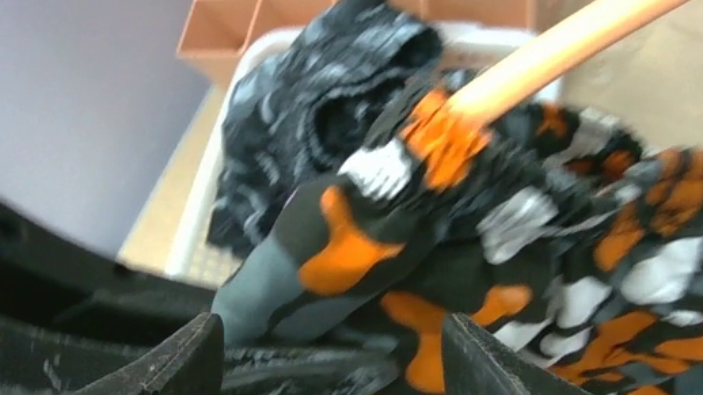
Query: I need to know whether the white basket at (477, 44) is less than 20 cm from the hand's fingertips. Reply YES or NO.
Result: NO
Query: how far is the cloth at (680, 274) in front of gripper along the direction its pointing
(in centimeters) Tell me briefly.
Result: Estimated 2.0 cm.
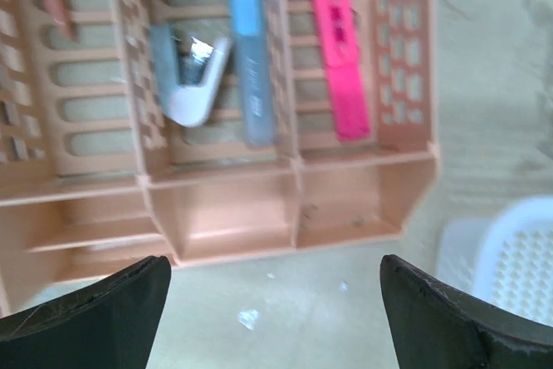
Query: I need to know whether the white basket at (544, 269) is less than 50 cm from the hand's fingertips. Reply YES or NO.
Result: YES
